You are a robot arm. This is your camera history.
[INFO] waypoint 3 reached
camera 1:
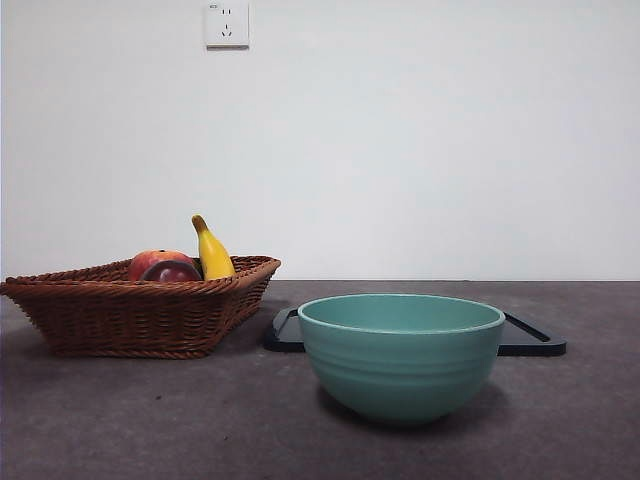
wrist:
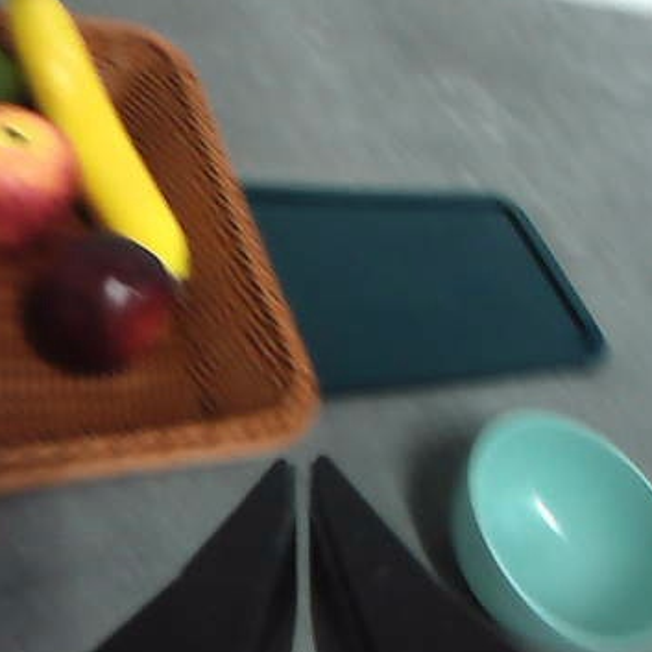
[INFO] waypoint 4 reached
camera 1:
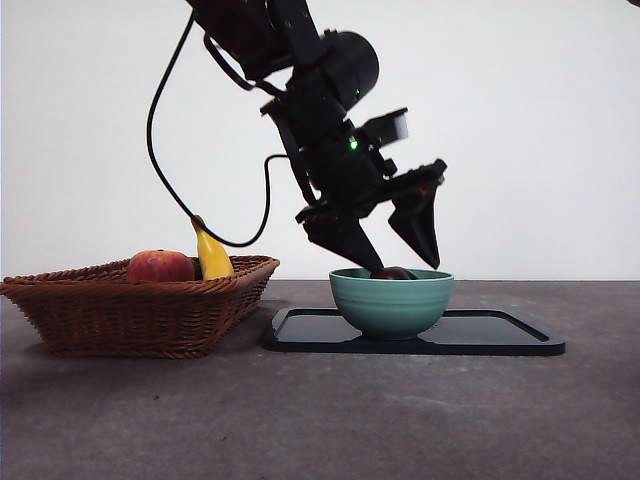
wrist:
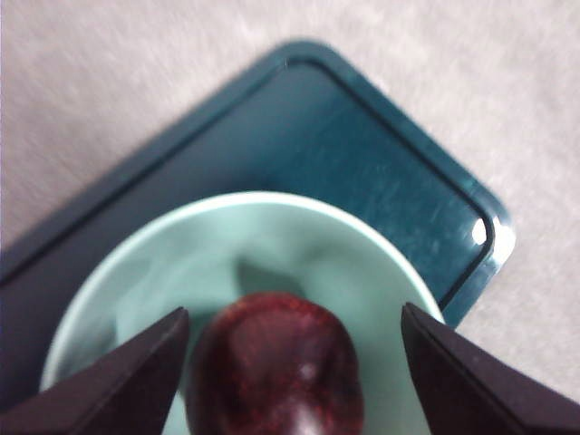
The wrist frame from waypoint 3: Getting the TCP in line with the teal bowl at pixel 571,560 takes 14 centimeters right and 23 centimeters down.
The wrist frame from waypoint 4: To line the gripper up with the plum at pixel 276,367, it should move 1 centimeter left and 1 centimeter down.
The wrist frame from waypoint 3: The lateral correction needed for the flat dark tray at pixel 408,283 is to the right.
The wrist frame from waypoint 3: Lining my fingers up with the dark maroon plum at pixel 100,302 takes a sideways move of 9 centimeters left.
